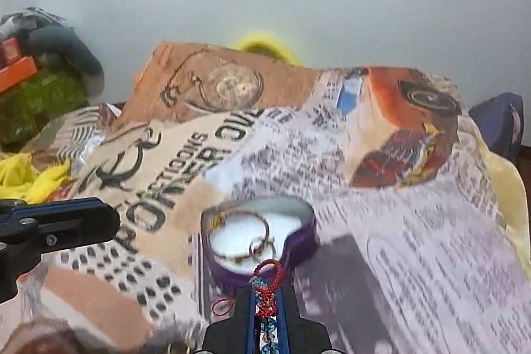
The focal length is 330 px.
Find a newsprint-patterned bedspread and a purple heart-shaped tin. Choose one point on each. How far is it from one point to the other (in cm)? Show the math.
Newsprint-patterned bedspread: at (429, 267), depth ≈ 24.4 cm
Purple heart-shaped tin: at (301, 241), depth ≈ 26.0 cm
Difference across the image ≈ 10.9 cm
Depth difference = 26.0 - 24.4 = 1.6 cm
Straight-line distance = sqrt(difference across the image^2 + depth difference^2) = sqrt(10.9^2 + 1.6^2) = 11.0 cm
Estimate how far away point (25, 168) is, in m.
0.612
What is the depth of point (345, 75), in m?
0.774
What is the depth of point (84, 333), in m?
0.200
